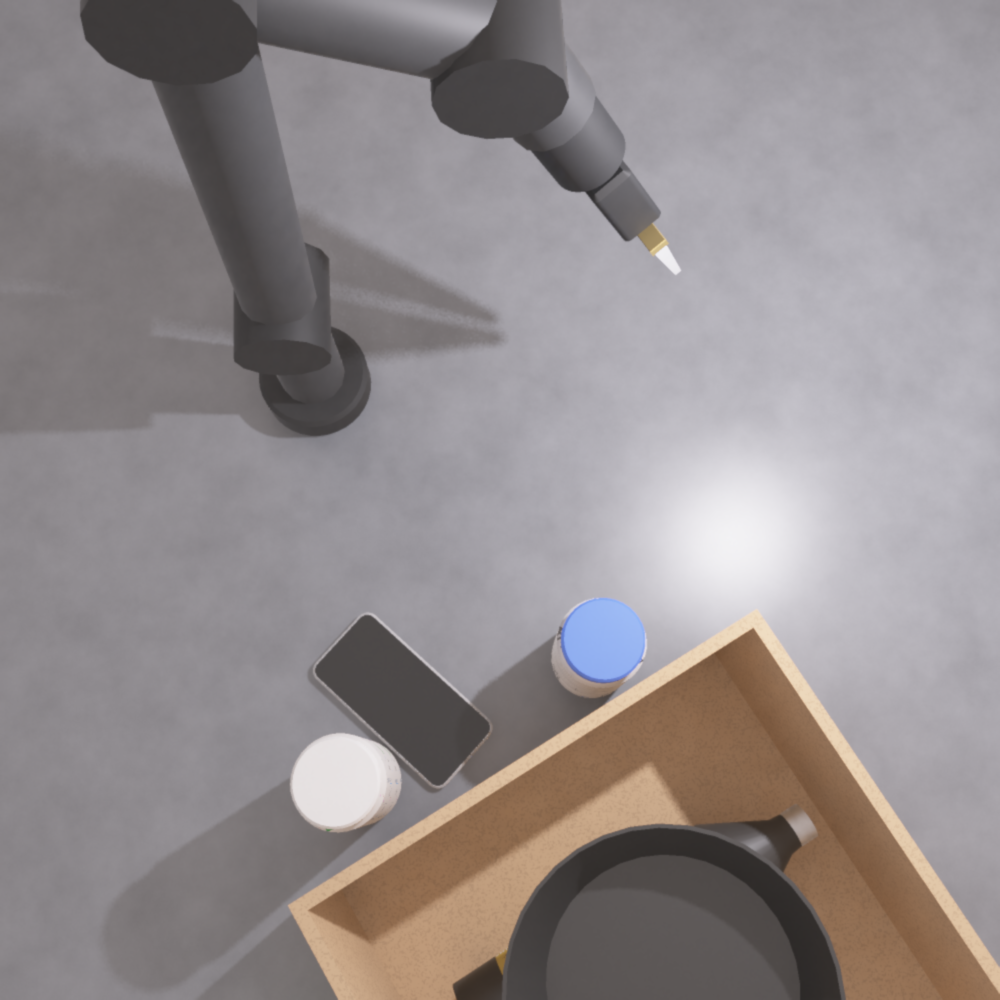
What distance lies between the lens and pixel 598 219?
1.111 meters

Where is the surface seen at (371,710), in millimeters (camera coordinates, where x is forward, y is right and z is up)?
(990, -112, -183)

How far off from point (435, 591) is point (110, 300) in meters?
0.425

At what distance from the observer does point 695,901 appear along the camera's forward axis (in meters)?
0.847

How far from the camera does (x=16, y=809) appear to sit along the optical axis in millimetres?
979

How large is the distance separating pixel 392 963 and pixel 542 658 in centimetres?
28.3

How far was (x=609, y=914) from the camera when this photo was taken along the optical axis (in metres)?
0.855

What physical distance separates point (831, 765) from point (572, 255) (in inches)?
20.98

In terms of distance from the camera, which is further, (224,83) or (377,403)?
(377,403)

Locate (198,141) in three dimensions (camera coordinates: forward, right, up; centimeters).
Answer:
(61.2, -16.2, 19.3)

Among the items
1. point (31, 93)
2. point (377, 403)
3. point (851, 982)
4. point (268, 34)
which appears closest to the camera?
point (268, 34)

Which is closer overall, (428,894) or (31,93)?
(428,894)

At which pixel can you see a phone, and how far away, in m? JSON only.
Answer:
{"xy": [403, 700], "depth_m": 0.992}

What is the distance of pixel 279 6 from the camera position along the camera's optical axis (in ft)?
1.729

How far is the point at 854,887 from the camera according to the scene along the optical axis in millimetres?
957

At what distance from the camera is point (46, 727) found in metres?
0.996

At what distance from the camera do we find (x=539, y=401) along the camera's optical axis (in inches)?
41.96

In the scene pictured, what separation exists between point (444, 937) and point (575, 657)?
0.278 m
